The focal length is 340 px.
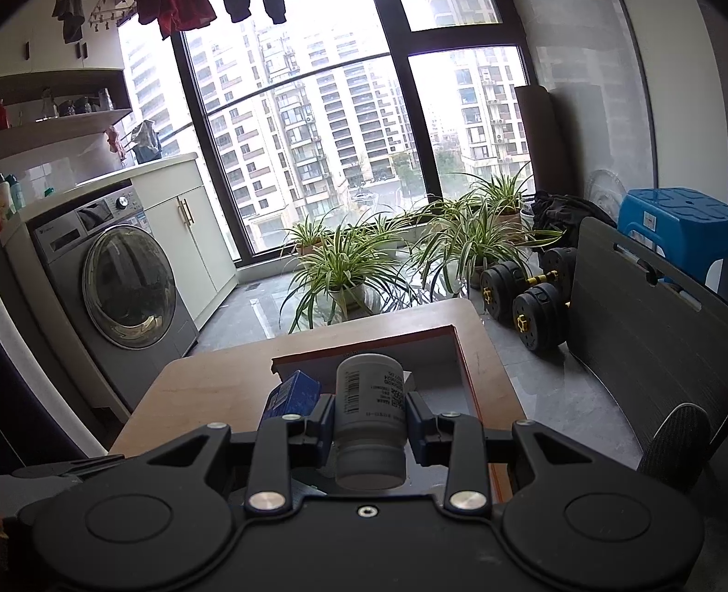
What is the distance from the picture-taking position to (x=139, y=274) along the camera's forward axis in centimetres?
117.3

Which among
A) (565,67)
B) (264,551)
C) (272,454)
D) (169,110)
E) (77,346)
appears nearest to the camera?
(264,551)

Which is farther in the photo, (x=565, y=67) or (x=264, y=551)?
(x=565, y=67)

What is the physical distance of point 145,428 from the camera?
16.88 inches

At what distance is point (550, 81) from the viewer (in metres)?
1.317

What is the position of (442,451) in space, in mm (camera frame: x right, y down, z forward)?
(24, 47, 95)

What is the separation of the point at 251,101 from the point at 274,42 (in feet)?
1.282

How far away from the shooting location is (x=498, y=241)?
1.206 meters

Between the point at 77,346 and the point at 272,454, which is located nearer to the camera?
the point at 272,454

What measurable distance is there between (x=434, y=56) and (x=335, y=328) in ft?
5.641

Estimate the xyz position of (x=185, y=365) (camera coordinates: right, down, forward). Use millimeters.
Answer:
(-339, 126, 579)

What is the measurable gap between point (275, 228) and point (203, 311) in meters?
0.693

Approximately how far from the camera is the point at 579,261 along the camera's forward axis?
755mm

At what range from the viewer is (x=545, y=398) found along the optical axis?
73.8 centimetres

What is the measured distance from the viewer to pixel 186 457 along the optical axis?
73 millimetres

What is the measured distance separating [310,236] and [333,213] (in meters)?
0.316

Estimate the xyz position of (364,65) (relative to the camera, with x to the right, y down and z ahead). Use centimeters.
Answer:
(0.1, -126.5, 158.1)

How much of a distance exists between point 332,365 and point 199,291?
1.492 metres

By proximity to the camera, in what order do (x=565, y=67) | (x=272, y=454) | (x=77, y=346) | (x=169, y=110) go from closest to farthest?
(x=272, y=454) < (x=77, y=346) < (x=565, y=67) < (x=169, y=110)

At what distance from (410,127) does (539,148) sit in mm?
703

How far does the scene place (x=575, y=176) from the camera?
1.398 meters

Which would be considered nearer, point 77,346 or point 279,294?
point 77,346

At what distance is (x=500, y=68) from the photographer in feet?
4.916
